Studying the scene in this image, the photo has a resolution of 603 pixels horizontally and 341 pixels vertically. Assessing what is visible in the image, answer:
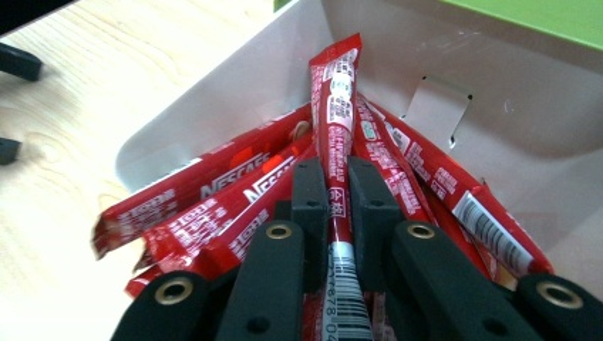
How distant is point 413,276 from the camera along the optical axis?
6.1cm

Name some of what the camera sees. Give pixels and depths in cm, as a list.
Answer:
- white box [212, 105]: 11.8 cm

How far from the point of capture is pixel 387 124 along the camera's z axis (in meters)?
0.147

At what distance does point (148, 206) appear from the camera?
100mm

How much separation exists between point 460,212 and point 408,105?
0.102m

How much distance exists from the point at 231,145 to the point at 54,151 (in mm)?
194

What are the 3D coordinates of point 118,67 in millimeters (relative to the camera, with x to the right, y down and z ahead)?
(-172, -97, 289)

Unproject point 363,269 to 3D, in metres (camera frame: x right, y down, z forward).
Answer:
(0.016, 0.025, 0.078)

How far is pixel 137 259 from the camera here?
7.33 inches

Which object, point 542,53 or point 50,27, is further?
point 50,27

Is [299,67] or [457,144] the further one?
[457,144]

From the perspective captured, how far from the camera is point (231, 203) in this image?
0.340ft

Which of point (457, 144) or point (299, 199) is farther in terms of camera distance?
point (457, 144)

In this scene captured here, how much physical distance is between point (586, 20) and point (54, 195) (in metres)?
0.294

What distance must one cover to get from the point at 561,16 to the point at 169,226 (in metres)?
0.143

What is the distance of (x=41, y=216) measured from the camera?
0.672ft

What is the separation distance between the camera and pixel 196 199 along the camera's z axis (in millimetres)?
115

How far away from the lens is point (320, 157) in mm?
110
